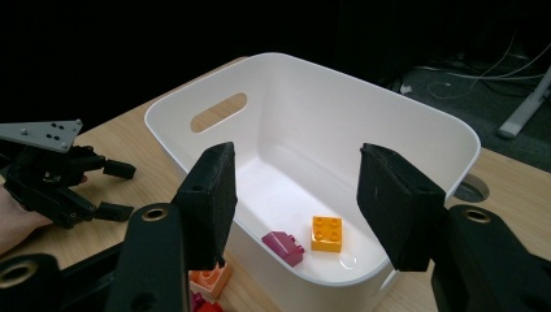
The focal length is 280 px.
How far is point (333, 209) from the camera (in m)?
0.340
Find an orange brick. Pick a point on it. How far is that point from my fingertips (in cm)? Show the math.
Where the fingertips would meet: pixel (297, 172), depth ≈ 11.2 cm
Orange brick: pixel (326, 224), depth ≈ 30.4 cm
Forward = object depth - fingertip depth = 30.4 - 11.2 = 19.2 cm
Right of the fingertips ≈ 4.7 cm
Down from the fingertips ≈ 6.7 cm
Straight-line distance = √(forward² + right² + down²) = √(19.2² + 4.7² + 6.7²) = 20.9 cm
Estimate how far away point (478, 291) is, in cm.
5.2
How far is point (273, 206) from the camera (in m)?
0.354
